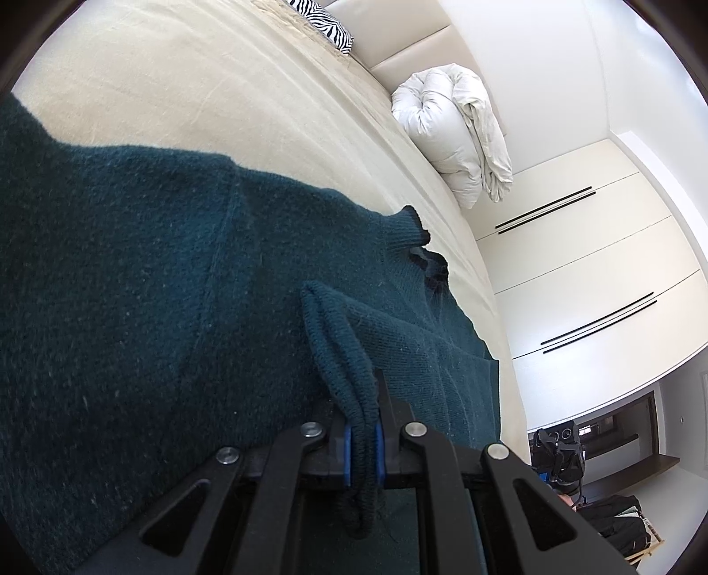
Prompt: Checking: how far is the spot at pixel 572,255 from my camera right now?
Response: Roughly 1.406 metres.

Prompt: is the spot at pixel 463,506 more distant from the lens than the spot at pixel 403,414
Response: no

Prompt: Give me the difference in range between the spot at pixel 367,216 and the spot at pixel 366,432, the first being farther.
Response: by 0.069 metres

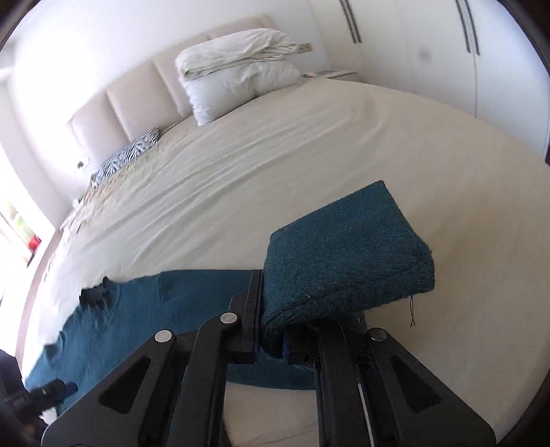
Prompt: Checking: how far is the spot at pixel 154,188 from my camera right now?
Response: Roughly 0.473 metres.

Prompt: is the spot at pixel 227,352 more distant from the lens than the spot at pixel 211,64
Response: no

